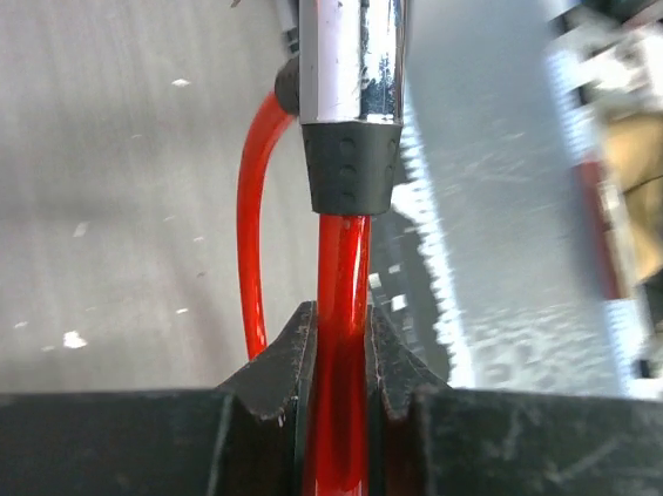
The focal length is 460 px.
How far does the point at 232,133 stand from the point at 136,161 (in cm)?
7.5

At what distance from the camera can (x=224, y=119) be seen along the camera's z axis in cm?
34.3

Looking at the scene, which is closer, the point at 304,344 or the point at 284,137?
the point at 304,344

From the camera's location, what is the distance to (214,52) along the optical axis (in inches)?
13.69

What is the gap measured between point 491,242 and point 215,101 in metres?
0.330

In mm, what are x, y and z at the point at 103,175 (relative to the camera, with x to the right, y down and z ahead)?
(-140, -45, 286)

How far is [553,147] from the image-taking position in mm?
635

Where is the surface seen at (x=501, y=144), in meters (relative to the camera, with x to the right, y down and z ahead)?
(0.208, -0.126, 0.558)

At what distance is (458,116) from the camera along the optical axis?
51.5cm

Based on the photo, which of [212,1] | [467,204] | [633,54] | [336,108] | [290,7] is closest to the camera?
[336,108]

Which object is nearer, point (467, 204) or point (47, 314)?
point (47, 314)

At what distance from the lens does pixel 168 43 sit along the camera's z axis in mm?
327

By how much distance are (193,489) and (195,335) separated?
0.932 feet

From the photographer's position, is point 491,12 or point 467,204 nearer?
point 467,204

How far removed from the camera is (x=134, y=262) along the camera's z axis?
289 millimetres

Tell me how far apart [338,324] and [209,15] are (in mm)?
318

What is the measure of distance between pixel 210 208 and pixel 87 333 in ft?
0.368

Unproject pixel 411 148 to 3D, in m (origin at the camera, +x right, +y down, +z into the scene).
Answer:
(0.080, -0.099, 0.459)

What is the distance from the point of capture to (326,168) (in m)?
0.111

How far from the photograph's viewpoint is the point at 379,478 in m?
0.063

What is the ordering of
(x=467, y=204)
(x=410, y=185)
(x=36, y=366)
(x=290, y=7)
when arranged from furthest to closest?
(x=467, y=204) → (x=410, y=185) → (x=290, y=7) → (x=36, y=366)

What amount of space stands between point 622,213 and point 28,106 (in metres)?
1.020

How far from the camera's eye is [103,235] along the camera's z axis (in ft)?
0.921
